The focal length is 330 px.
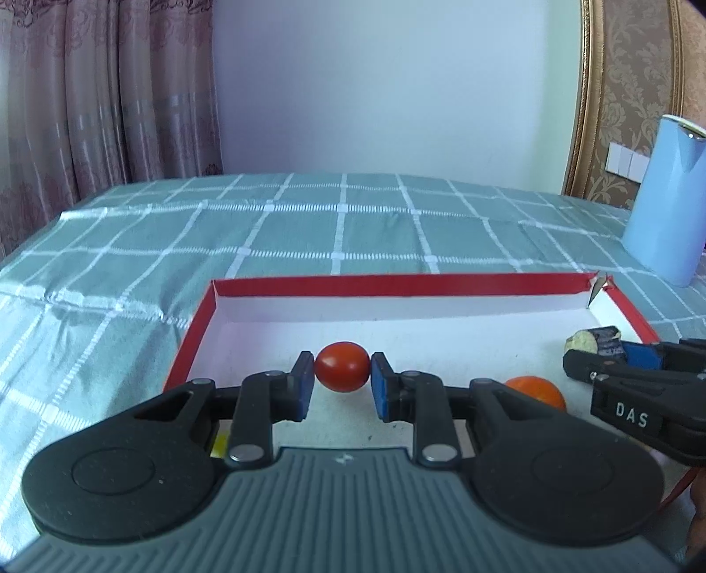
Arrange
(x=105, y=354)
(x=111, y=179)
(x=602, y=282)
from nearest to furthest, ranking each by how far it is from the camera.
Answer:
(x=105, y=354)
(x=602, y=282)
(x=111, y=179)

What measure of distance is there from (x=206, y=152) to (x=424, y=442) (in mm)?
1304

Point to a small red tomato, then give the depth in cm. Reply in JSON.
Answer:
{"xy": [342, 373], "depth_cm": 13.9}

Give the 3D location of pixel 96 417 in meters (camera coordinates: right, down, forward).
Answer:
(-0.149, 0.083, 0.143)

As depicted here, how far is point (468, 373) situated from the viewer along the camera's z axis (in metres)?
0.187

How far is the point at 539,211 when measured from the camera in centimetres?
44.8

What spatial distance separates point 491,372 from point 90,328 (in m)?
0.299

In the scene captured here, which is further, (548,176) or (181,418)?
(548,176)

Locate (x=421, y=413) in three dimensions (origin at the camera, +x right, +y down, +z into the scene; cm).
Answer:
(2.0, 3.4, 7.7)

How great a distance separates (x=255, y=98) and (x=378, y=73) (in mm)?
446

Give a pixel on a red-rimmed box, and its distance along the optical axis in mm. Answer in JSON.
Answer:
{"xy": [397, 283], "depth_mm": 221}

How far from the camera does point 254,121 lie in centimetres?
107.1

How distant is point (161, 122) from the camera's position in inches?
35.52

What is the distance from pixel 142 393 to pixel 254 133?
1.130m

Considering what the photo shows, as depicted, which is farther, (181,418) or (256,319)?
(256,319)

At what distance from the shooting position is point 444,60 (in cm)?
80.0

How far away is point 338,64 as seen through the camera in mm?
893

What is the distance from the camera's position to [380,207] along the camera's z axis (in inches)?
16.12

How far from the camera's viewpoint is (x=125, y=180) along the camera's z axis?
2.497ft
